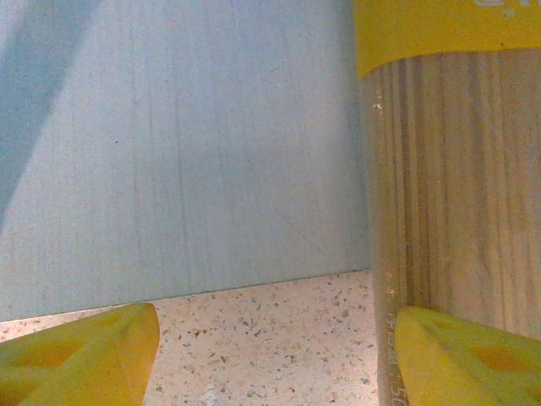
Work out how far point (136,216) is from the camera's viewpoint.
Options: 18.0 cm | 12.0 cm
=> 12.0 cm
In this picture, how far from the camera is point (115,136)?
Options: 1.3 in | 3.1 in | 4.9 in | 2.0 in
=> 4.9 in
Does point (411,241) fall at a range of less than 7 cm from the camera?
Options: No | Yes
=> No
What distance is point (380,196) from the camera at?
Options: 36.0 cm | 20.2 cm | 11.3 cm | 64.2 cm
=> 11.3 cm
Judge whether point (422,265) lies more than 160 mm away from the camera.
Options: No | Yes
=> No
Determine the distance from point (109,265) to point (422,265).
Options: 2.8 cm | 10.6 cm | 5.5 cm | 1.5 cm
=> 10.6 cm
